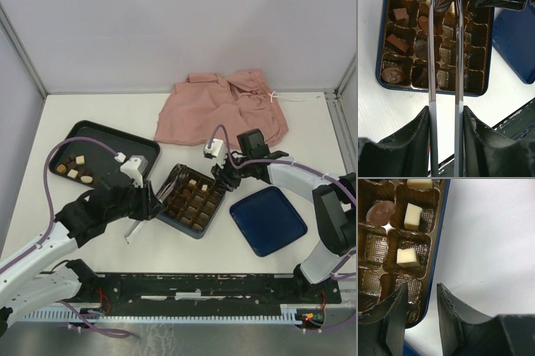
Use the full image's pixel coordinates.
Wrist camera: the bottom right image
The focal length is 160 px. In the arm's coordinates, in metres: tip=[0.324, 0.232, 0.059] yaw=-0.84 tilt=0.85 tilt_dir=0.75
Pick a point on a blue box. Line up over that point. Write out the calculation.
Blue box: pixel (437, 248)
Spot straight below the gripper: (421, 286)
Offset right in the picture: about 0.014 m
Offset up in the picture: about 0.035 m
Picture right, in the arm's axes = (cos(yaw), sin(yaw)) = (cos(-0.84), sin(-0.84)) = (0.667, -0.745)
Picture up, in the arm's axes = (-sin(yaw), cos(yaw)) = (0.745, 0.667)
Move = offset right * picture right + offset up * picture up = 0.014 * (0.667, -0.745) + 0.035 * (0.745, 0.667) = (0.035, 0.013) m
Target = tip + move = (0.324, 0.232) + (0.035, 0.013) = (0.359, 0.245) m
Length of the move = sqrt(0.035^2 + 0.013^2) = 0.037 m
Lined up before moving (within 0.02 m)? 0.037 >= 0.02, so no
